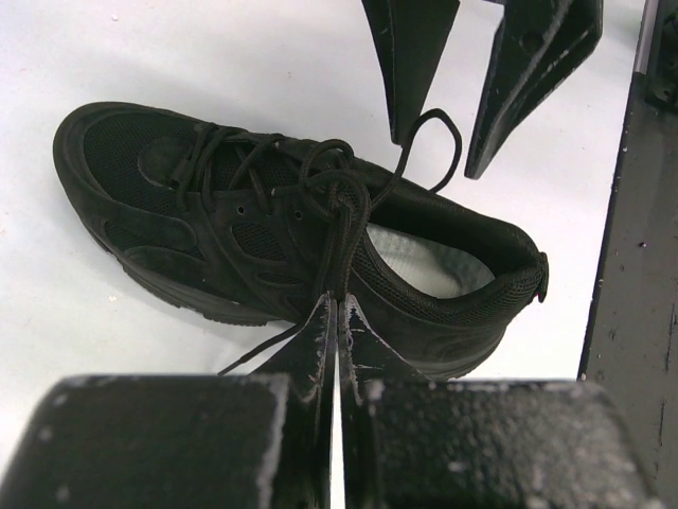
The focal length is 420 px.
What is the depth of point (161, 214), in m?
0.21
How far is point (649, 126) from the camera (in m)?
0.38
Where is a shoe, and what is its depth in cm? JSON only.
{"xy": [236, 223], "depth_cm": 20.1}
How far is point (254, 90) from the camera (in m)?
0.32
